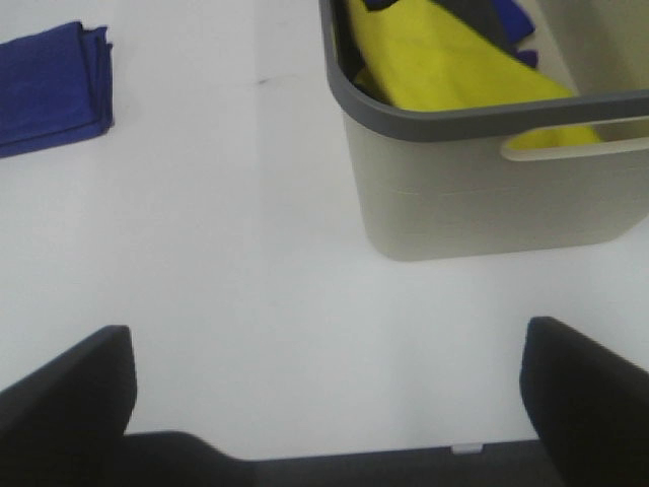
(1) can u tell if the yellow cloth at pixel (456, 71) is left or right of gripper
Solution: right
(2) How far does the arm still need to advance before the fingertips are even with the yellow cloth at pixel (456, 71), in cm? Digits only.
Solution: 32.5
